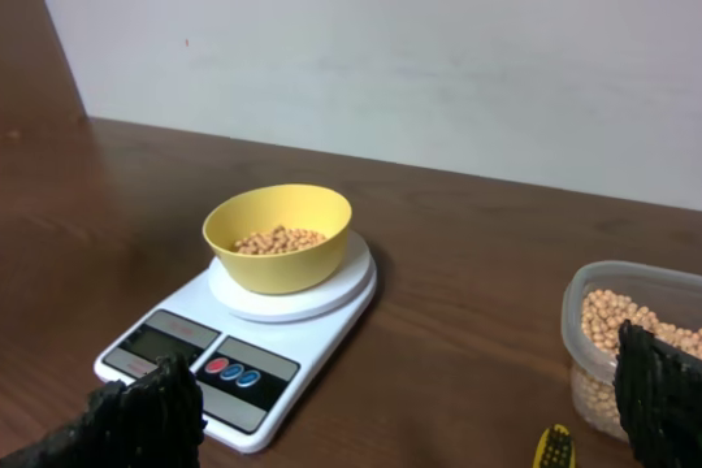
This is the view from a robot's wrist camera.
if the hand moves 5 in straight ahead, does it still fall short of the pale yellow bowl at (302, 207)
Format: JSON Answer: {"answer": true}
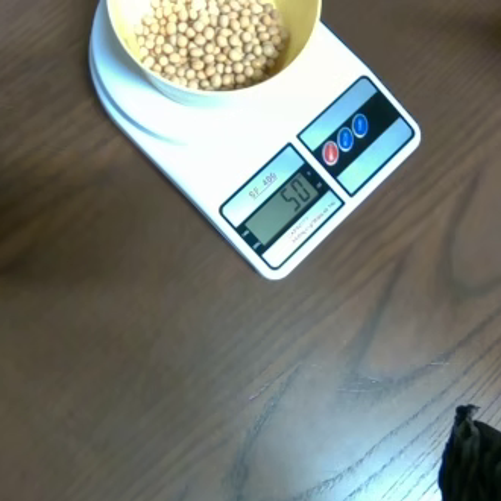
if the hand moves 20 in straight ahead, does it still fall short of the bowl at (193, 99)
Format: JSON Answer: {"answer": false}
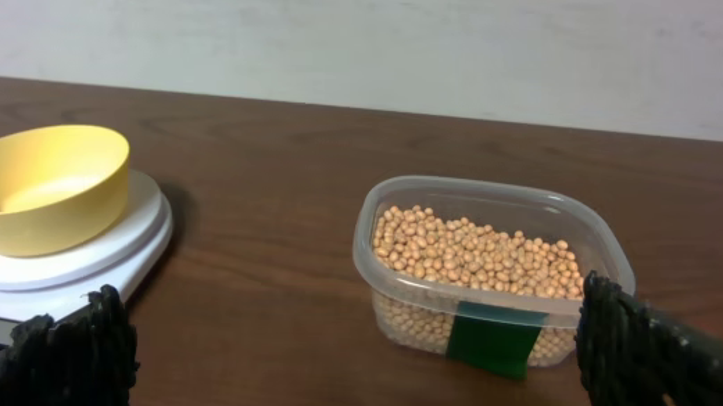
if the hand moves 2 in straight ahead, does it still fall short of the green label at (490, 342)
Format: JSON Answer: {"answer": true}
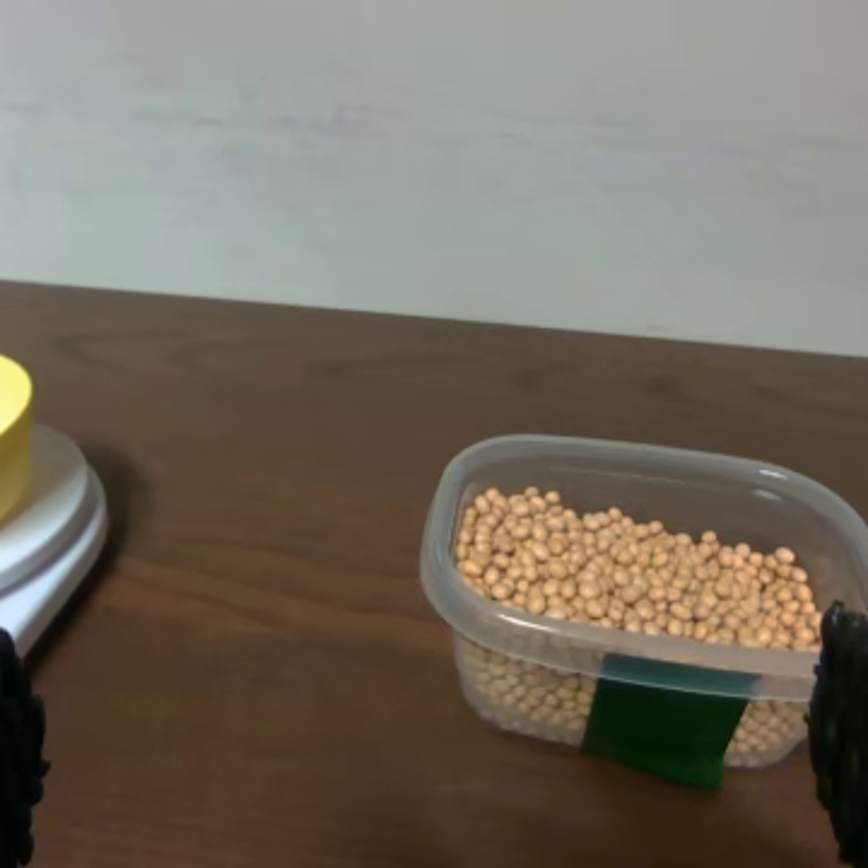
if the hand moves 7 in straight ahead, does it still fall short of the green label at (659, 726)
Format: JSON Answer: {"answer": false}
